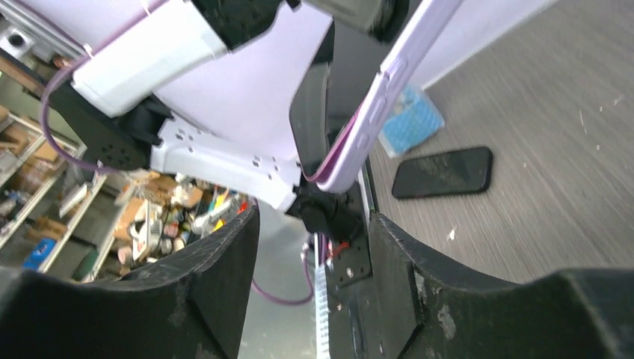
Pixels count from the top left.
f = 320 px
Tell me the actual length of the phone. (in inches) ~5.9 inches
